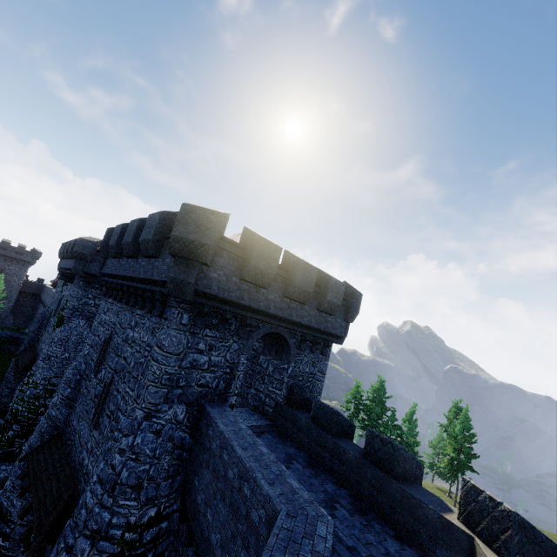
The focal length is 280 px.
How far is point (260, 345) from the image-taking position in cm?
1762

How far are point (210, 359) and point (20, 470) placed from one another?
12119 millimetres

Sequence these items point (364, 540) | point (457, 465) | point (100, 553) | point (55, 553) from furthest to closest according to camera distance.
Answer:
point (457, 465), point (55, 553), point (100, 553), point (364, 540)

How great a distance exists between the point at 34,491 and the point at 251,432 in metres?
9.68

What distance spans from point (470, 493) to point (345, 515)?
3.16 m

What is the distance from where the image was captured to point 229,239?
10336mm

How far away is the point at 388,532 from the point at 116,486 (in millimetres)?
7748

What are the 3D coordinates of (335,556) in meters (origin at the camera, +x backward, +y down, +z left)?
(-5.93, 5.92, -1.21)

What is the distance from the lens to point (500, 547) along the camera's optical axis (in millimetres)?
5621

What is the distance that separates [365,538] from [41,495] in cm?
1190

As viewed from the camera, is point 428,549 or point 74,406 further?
point 74,406

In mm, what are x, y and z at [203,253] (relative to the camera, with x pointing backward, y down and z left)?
(-9219, -821, 2492)

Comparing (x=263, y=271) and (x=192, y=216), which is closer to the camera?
(x=192, y=216)

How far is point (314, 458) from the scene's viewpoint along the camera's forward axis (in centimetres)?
1043

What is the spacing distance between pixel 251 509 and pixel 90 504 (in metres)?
5.90

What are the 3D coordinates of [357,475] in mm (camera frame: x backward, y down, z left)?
(-8789, 6221, -2486)

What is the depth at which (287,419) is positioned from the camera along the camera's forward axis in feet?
40.5

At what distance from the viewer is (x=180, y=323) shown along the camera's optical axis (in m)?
9.70

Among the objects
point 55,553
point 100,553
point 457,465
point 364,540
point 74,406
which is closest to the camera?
point 364,540

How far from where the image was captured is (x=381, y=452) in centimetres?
857

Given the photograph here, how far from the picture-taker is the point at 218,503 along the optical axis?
7.30 meters

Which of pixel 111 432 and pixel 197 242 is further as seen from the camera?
pixel 111 432

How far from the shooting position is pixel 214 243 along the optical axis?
952 cm
